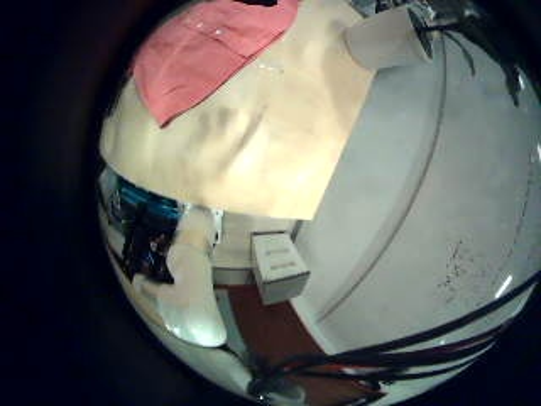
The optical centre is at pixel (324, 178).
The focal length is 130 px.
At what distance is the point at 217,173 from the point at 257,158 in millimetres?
99

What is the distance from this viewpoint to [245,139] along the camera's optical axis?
9.40 inches

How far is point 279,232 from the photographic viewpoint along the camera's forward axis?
1.233 m

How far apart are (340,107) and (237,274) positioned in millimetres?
1800

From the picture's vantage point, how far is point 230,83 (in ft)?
0.578

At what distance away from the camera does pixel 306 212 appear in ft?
1.335

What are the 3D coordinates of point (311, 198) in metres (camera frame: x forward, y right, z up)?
(0.398, -0.040, -0.063)

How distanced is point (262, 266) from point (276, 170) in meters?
0.917

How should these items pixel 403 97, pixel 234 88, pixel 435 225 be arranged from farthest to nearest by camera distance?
pixel 403 97
pixel 435 225
pixel 234 88

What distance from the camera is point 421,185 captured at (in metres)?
0.559

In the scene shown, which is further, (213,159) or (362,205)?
(362,205)

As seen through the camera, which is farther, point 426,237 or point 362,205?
point 362,205

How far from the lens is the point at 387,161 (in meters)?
0.727

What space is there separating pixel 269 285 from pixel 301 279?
28.6cm

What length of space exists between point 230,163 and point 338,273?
0.974m

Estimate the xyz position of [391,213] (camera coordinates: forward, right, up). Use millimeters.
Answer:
(654, 378, -200)

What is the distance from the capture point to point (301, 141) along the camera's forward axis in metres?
0.313

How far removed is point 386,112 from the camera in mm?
778

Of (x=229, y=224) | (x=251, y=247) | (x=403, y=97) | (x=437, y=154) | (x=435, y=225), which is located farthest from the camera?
(x=251, y=247)

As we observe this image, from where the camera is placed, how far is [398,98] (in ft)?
2.352

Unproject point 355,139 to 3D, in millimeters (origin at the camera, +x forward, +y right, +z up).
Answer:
(944, 242, 304)

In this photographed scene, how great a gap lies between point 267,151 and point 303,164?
102 millimetres

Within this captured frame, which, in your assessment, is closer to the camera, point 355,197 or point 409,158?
point 409,158
